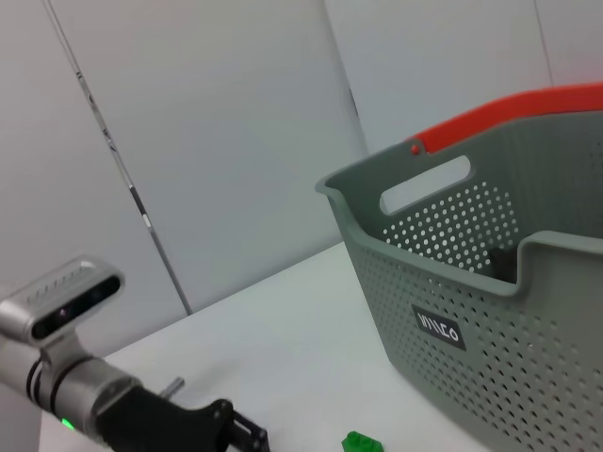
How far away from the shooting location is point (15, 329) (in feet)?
1.505

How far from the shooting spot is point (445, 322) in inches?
15.16

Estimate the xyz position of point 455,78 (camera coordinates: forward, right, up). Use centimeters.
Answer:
(69.0, 17.8, 18.0)

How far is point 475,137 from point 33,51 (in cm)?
58.5

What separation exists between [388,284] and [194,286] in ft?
1.707

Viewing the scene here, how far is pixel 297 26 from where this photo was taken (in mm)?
877

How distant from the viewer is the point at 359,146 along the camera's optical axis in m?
0.953

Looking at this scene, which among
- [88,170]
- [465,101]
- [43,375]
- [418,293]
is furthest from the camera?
[88,170]

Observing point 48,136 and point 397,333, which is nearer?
point 397,333

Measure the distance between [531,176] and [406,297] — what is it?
24.9cm

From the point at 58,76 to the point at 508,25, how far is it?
1.897ft

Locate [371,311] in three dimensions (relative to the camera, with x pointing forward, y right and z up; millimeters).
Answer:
(527, 59, -77)

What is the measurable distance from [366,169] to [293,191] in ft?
1.285

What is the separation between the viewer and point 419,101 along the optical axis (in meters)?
0.770

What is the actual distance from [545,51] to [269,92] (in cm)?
43.6

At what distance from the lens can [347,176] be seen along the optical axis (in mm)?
537

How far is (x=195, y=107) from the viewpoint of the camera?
33.55 inches

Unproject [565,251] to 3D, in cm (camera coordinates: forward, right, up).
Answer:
(24.9, 11.2, -1.0)

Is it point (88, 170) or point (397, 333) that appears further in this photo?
point (88, 170)

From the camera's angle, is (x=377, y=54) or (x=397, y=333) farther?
(x=377, y=54)

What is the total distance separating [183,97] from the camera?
2.768 feet

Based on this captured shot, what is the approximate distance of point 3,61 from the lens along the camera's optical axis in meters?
0.760

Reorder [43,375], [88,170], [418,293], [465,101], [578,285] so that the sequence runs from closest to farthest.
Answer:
1. [578,285]
2. [418,293]
3. [43,375]
4. [465,101]
5. [88,170]
